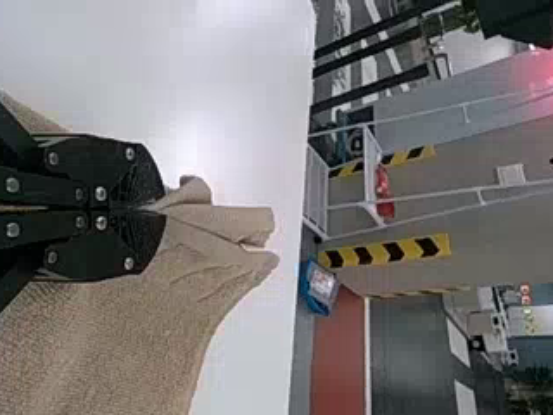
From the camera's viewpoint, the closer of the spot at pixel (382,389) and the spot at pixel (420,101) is the spot at pixel (420,101).
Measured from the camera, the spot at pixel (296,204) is 0.6 m away.
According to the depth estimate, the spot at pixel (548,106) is 2.0 m from the camera.
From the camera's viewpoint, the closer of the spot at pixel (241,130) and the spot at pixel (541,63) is the spot at pixel (241,130).
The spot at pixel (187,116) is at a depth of 0.4 m.
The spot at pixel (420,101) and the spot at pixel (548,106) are 0.8 m apart.
